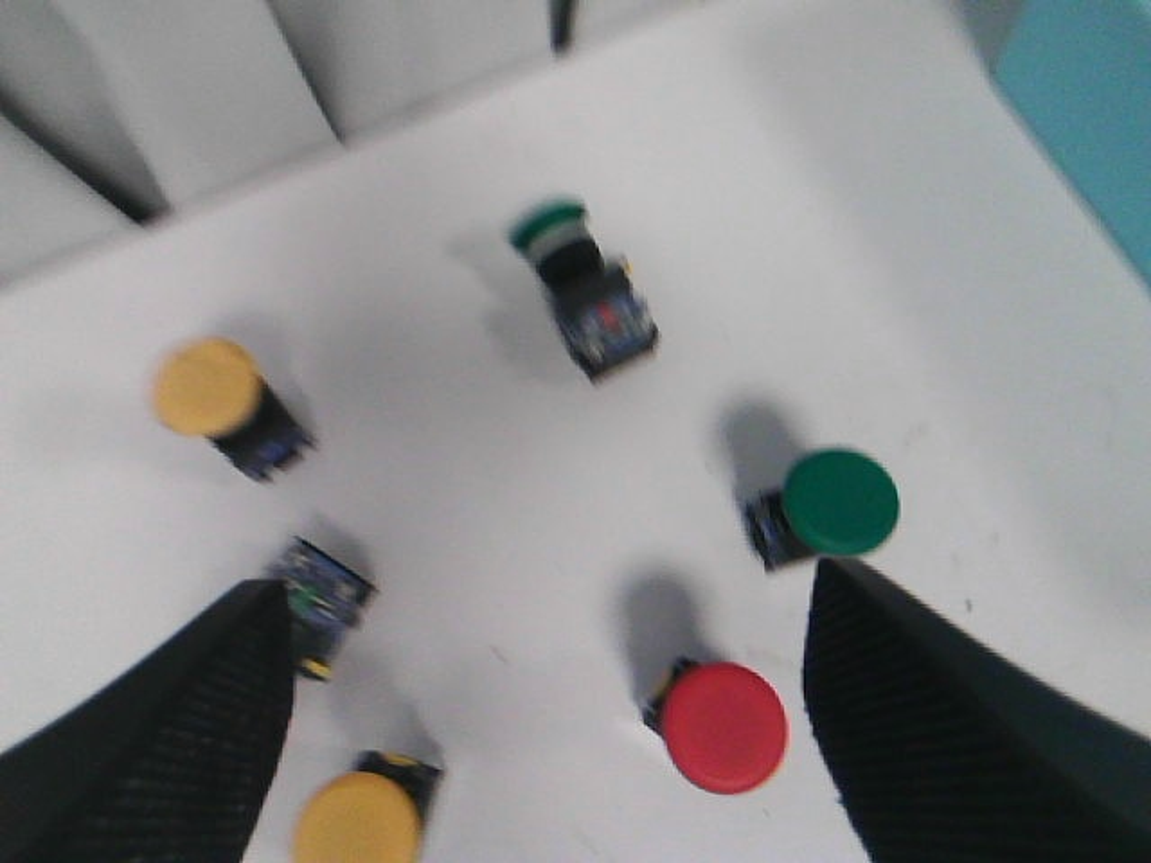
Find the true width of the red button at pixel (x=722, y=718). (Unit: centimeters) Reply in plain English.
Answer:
roughly 4.0 cm
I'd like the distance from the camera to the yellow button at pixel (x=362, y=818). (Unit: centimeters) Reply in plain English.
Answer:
Estimated at 27.7 cm.
